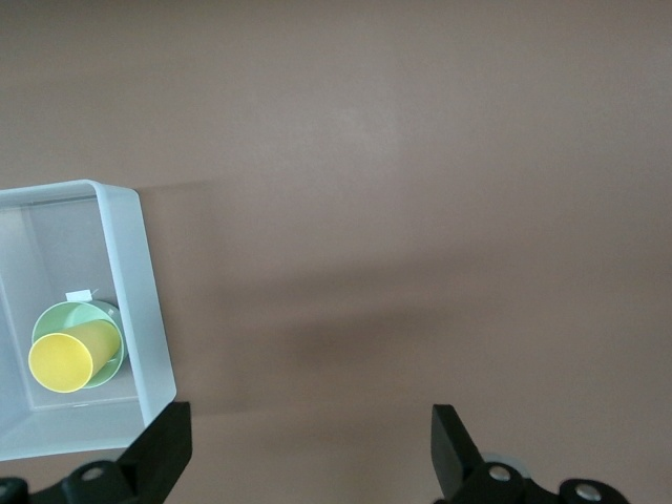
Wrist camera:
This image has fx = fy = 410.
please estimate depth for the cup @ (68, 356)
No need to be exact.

Roughly 467 mm.

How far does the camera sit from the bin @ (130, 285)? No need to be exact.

Roughly 491 mm.

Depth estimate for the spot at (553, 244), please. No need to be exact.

Roughly 545 mm.

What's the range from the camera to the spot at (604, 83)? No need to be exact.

Roughly 506 mm.

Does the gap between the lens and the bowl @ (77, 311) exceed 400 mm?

Yes.

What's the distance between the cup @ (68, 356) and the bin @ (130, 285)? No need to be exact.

Roughly 104 mm.

